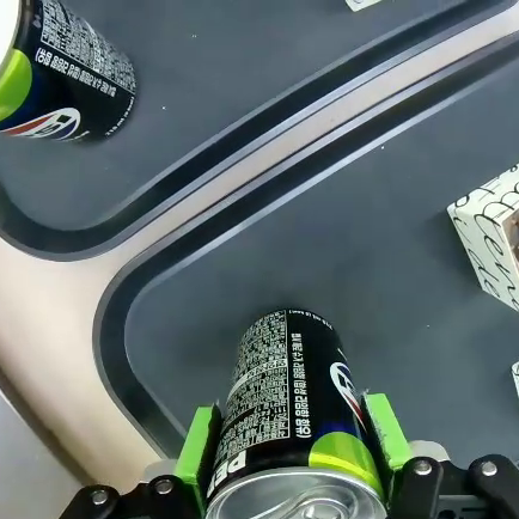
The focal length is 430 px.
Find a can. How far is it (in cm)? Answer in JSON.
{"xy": [295, 487], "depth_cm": 10.0}
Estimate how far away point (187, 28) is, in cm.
17.4
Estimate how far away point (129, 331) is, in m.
0.213
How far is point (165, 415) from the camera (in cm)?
22.8
